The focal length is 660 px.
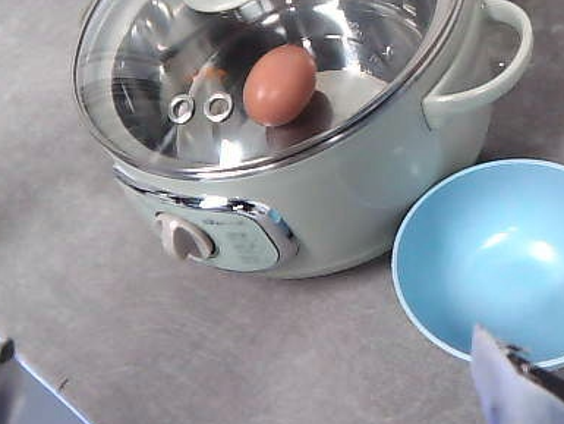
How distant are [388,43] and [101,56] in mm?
192

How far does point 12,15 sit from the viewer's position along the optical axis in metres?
0.727

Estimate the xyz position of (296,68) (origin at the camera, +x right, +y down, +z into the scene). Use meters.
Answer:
(0.009, -0.091, 0.423)

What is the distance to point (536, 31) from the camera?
19.01 inches

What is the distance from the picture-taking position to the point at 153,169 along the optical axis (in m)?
0.350

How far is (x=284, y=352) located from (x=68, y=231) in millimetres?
223

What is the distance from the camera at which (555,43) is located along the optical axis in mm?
473

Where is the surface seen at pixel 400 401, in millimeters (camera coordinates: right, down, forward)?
(67, 108, 377)

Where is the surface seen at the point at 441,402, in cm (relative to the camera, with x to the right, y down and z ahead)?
(8.9, 10.6, 37.0)

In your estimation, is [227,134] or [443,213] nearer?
[443,213]

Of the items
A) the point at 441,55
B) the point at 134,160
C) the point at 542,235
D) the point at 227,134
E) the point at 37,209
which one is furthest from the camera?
the point at 37,209

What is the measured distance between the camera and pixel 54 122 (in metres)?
0.607

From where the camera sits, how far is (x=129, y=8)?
1.475 ft

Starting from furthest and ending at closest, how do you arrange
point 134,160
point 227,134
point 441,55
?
point 227,134
point 134,160
point 441,55

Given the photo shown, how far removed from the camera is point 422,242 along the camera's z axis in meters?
0.383

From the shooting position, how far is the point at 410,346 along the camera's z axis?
15.43 inches

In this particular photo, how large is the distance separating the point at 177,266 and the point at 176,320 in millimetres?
43

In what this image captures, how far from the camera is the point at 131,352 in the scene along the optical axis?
45.2cm

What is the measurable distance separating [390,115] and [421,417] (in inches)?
6.65

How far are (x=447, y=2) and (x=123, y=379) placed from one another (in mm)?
308

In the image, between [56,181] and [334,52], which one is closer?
[334,52]

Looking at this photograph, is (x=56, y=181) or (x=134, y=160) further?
(x=56, y=181)

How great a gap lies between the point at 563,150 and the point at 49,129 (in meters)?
0.432
